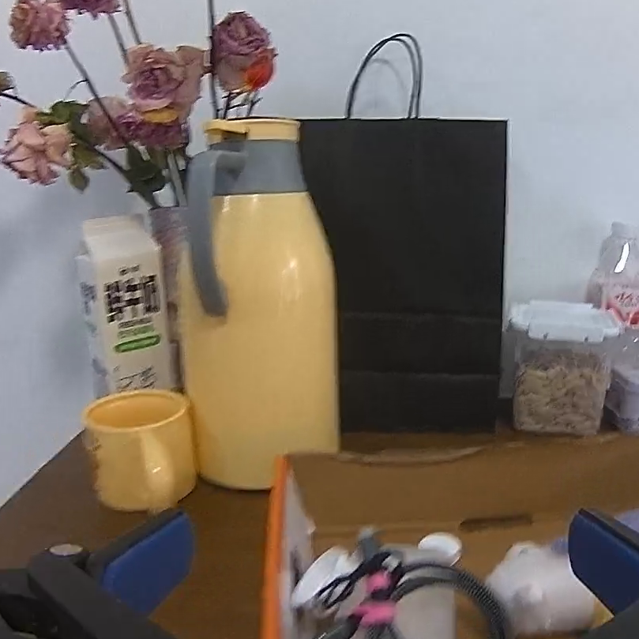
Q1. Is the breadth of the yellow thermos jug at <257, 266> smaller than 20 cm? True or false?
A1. True.

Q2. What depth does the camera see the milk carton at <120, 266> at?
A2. Around 0.530 m.

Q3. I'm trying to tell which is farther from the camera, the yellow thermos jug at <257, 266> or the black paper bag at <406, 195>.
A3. The black paper bag.

